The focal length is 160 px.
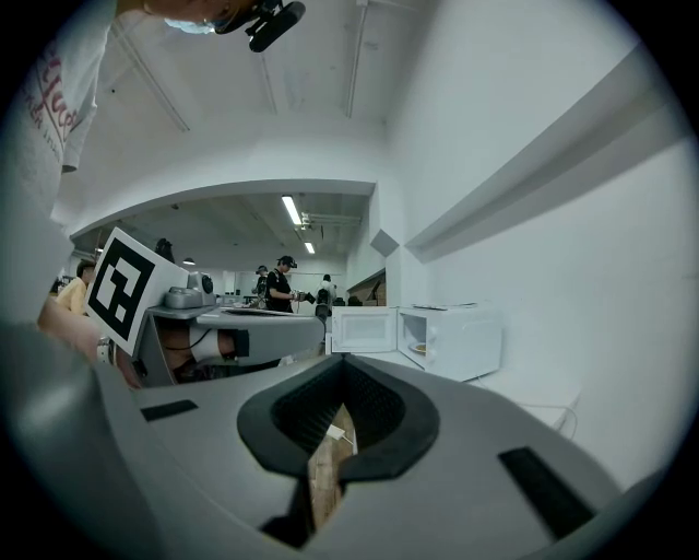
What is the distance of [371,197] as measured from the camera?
64.41 inches

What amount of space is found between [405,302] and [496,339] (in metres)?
0.743

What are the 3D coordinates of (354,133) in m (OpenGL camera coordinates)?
(0.064, 1.601, -1.539)

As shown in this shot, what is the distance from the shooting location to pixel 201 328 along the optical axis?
0.283 ft

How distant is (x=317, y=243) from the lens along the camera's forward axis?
5.473 metres

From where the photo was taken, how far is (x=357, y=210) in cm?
372.4

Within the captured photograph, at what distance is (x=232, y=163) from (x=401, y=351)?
7.556 ft

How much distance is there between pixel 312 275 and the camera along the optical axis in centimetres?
562.2

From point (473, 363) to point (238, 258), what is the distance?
6.192m

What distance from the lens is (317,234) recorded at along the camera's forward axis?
190.56 inches

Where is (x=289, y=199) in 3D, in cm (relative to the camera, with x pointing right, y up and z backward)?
(-112.0, 143.9, -289.2)

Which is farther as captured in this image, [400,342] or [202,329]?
[400,342]

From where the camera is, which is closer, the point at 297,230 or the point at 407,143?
the point at 407,143

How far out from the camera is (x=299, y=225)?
3.938 m

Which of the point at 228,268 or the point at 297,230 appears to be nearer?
the point at 297,230

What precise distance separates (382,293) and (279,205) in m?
3.248

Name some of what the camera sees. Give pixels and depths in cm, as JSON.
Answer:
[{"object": "microwave", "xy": [453, 340], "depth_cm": 45.9}]

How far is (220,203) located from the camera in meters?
3.216
